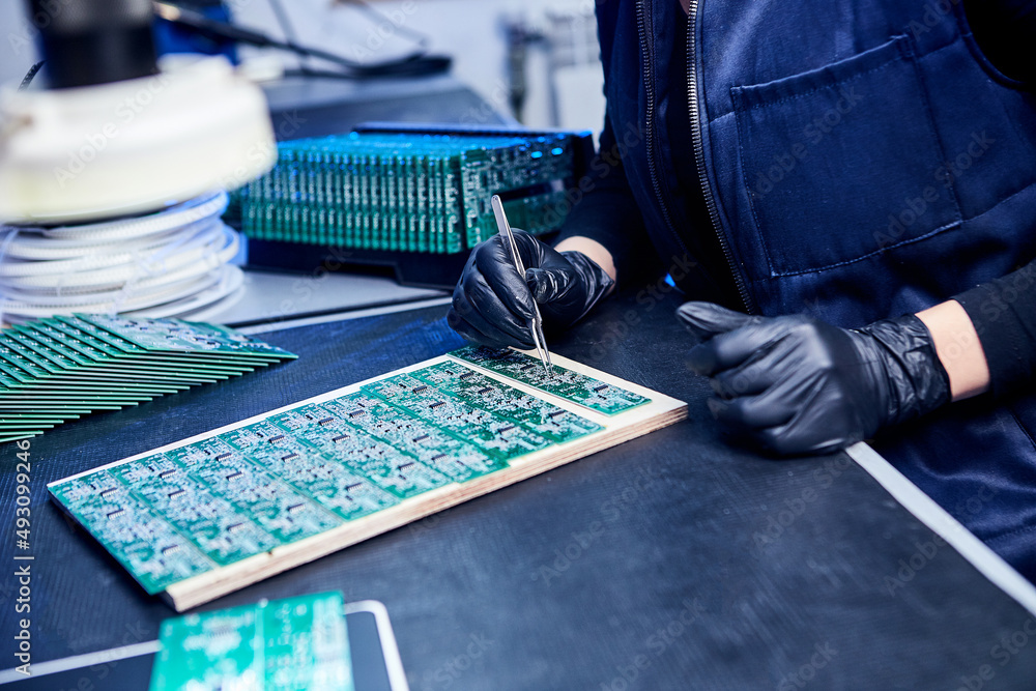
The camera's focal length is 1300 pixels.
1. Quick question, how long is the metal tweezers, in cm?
13.4 centimetres
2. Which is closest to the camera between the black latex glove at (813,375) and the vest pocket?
The black latex glove
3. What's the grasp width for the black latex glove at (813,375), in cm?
8.1 centimetres
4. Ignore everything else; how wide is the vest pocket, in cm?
17.9 centimetres
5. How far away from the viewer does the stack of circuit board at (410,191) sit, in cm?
110.4 centimetres
